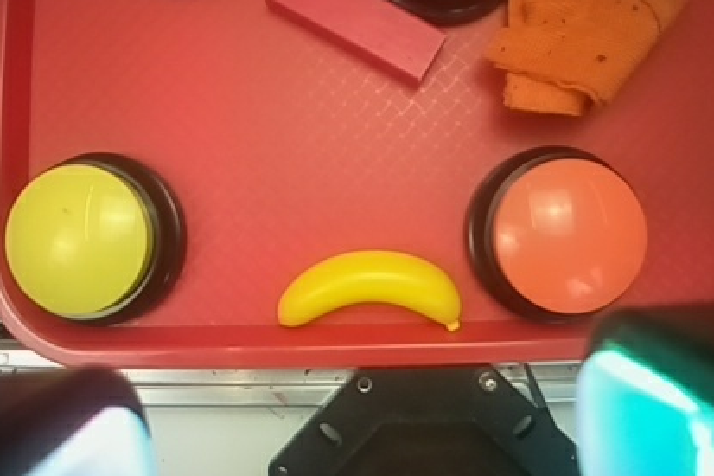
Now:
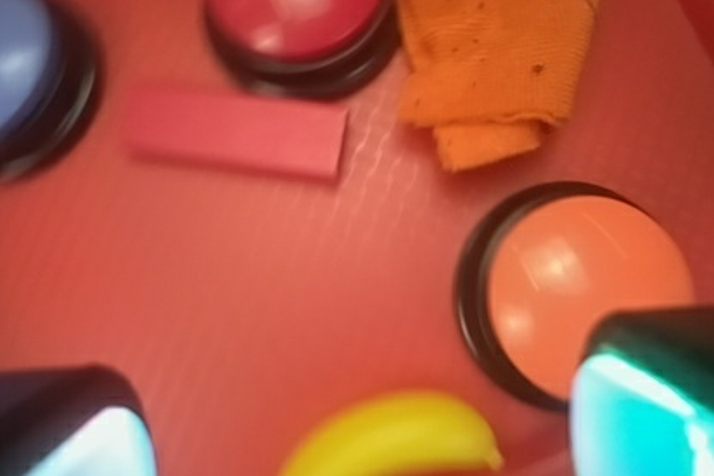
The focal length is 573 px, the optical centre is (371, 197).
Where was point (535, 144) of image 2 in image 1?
[576, 112]
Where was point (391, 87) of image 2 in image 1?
[484, 32]
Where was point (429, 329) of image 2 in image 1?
[442, 221]
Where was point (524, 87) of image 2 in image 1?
[586, 67]
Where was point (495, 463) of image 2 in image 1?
[452, 326]
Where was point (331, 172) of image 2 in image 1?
[417, 77]
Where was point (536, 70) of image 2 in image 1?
[600, 58]
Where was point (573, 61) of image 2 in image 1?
[628, 62]
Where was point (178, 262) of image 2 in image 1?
[275, 101]
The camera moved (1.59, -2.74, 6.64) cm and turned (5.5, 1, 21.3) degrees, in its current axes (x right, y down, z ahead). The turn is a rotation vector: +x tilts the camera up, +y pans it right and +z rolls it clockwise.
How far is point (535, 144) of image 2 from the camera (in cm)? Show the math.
Same point in image 1: (576, 112)
Lens distortion: small
Corrected for the turn = (576, 112) rotated by (-5.5, -1, -21.3) degrees = (528, 102)
Parallax in y = 102 − 144 = -42 px
Pixels from centre = 102 − 197 = -95 px
Depth = (focal length × move down − pixels from centre × move ahead) ÷ parallax = (573 × (-2.74) − (-95) × 6.64) ÷ (-42) = (-1570.02 − (-630.8)) ÷ (-42) = -939.22 ÷ (-42) = 22.4 cm
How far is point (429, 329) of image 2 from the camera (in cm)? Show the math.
Same point in image 1: (442, 221)
Lens distortion: small
Corrected for the turn = (442, 221) rotated by (-5.5, -1, -21.3) degrees = (447, 249)
Parallax in y = 249 − 329 = -80 px
Pixels from centre = 249 − 197 = 52 px
Depth = (focal length × move down − pixels from centre × move ahead) ÷ parallax = (573 × (-2.74) − 52 × 6.64) ÷ (-80) = (-1570.02 − 345.28) ÷ (-80) = -1915.3 ÷ (-80) = 23.9 cm
